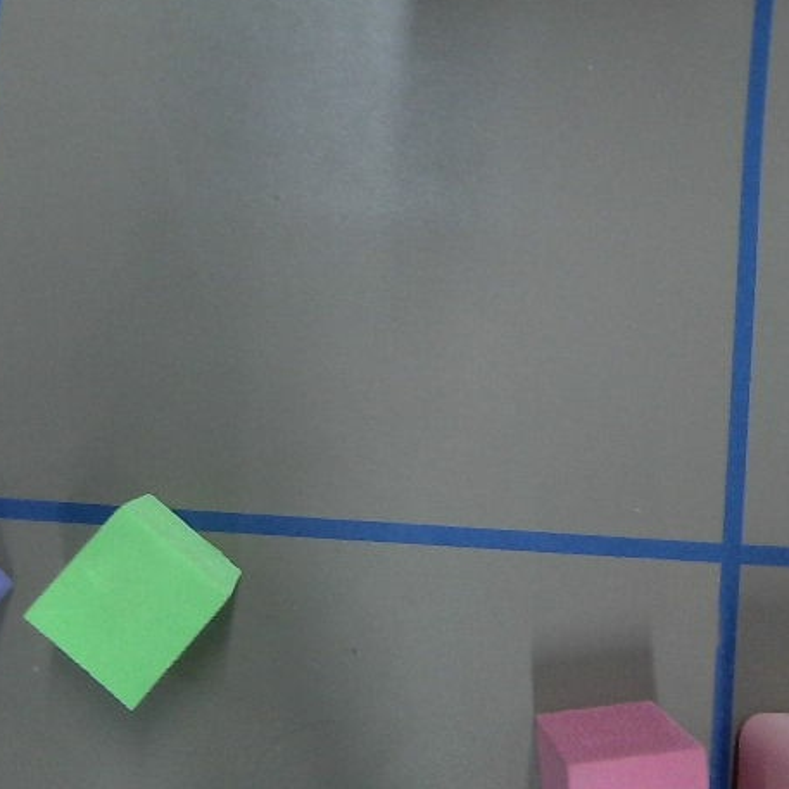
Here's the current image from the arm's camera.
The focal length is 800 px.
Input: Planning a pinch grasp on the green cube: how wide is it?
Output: About 72 mm
